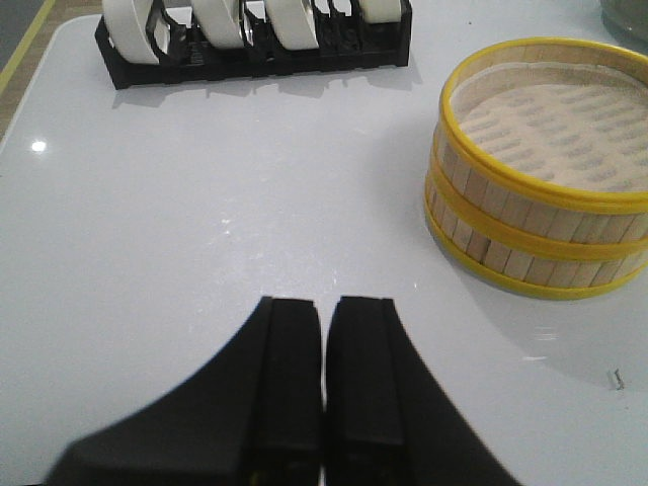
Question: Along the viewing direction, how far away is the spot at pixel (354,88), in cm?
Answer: ~65.9 cm

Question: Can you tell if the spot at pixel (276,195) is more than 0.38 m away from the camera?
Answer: yes

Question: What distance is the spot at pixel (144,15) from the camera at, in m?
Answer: ~0.642 m

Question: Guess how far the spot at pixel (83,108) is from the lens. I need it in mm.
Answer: ~652 mm

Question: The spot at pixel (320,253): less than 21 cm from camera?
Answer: no

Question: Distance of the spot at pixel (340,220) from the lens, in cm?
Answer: ~50.9 cm

